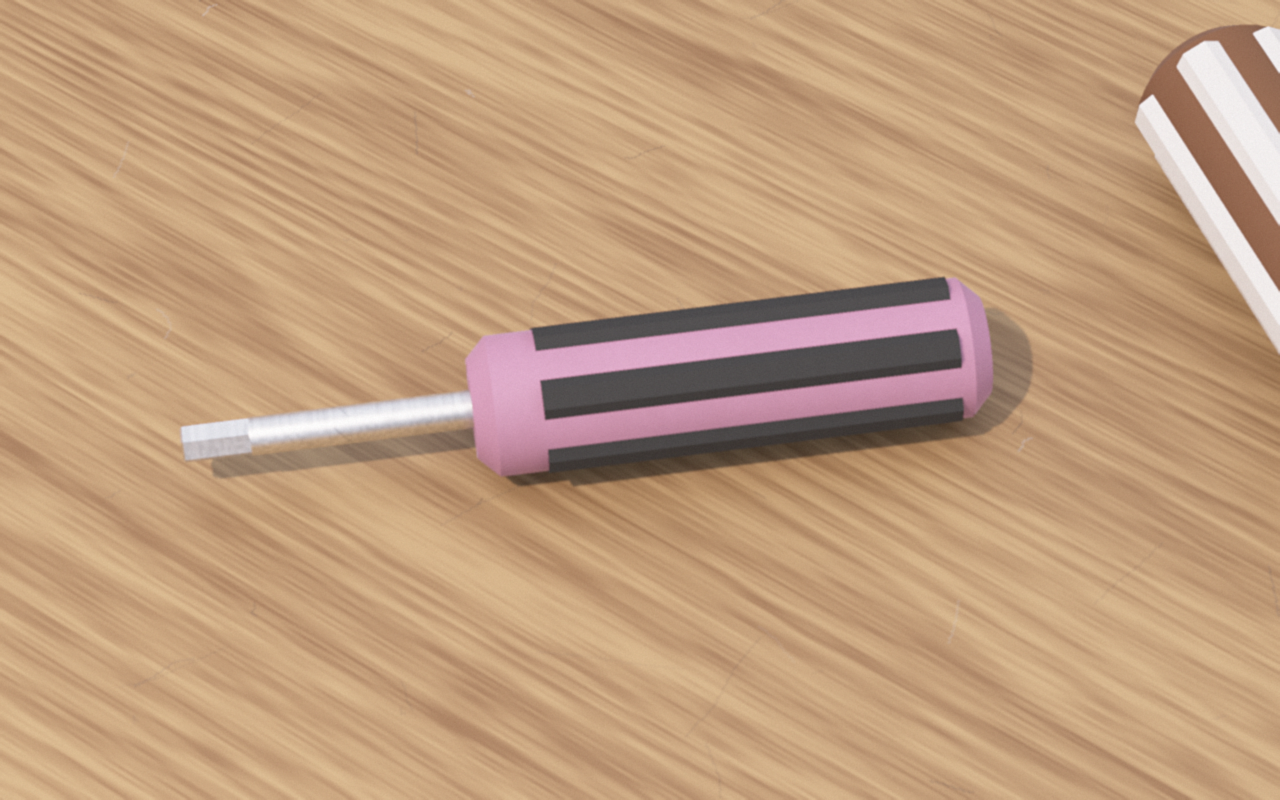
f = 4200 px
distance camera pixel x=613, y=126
662 mm
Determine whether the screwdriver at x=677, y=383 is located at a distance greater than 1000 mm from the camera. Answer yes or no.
no
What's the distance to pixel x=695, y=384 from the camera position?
605 mm
